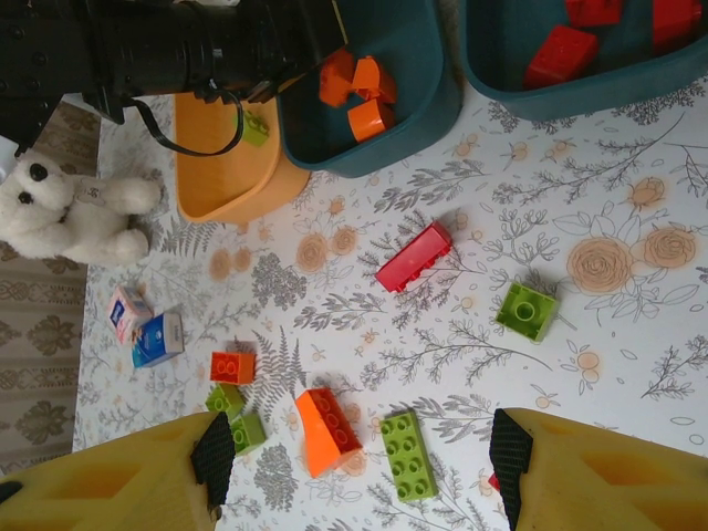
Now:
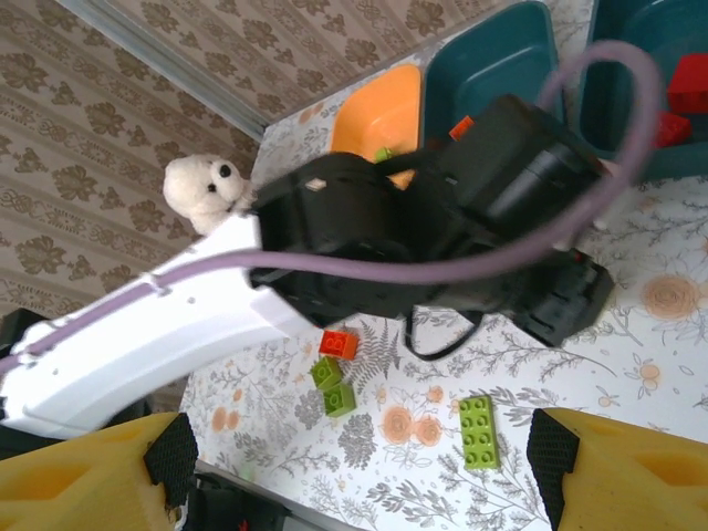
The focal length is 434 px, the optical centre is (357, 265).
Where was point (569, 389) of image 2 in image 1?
[501, 392]
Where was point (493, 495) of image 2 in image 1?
[436, 526]
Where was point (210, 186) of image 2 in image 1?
[22, 196]
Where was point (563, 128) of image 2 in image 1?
moved
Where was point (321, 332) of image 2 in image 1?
[210, 353]
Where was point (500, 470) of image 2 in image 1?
[439, 497]
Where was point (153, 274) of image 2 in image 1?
moved
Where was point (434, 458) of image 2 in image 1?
[363, 490]
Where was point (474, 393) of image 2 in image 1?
[395, 407]
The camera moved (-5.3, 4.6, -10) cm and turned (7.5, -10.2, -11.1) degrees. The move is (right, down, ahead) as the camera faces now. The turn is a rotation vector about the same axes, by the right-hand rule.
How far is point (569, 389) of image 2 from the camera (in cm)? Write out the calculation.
In image 1: (501, 392)
Lens distortion: small
With the camera's turn undone = (501, 392) rotated by (-7.5, 10.2, 11.1) degrees = (566, 507)
Shift in y = 507 - 389 = 118 px
Pixels from centre = 507 - 265 = 242 px
Depth = (focal length * move down - pixels from centre * move ahead) / shift = (434 * 4.6 - 242 * (-10)) / 118 = (1996.4 - (-2420)) / 118 = 4416.4 / 118 = 37.4 cm
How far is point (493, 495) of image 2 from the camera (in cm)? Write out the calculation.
In image 1: (436, 526)
Lens distortion: small
With the camera's turn undone = (436, 526) rotated by (-7.5, 10.2, 11.1) degrees = (465, 644)
Shift in y = 644 - 495 = 149 px
Pixels from centre = 644 - 265 = 379 px
Depth = (focal length * move down - pixels from centre * move ahead) / shift = (434 * 4.6 - 379 * (-10)) / 149 = (1996.4 - (-3790)) / 149 = 5786.4 / 149 = 38.8 cm
